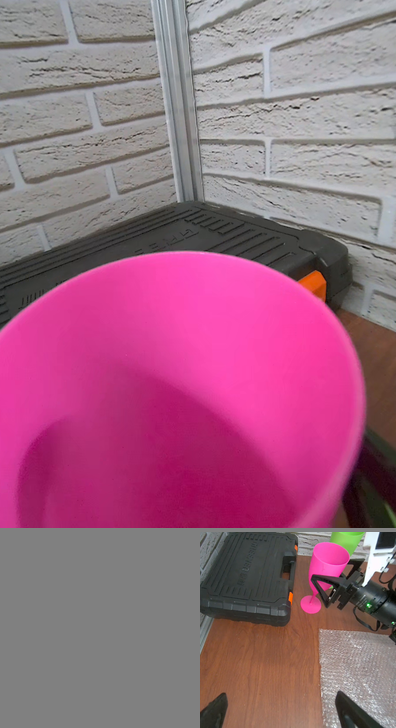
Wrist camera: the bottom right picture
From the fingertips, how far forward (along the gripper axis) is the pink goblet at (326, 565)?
Roughly 221 millimetres
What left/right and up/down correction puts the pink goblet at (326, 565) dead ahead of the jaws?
98 millimetres to the right; 101 millimetres up
